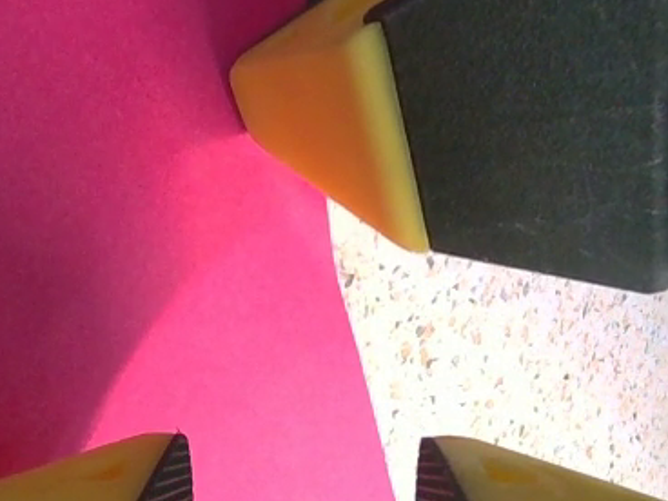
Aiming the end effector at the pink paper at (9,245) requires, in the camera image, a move up.
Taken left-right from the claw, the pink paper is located 4 centimeters left.
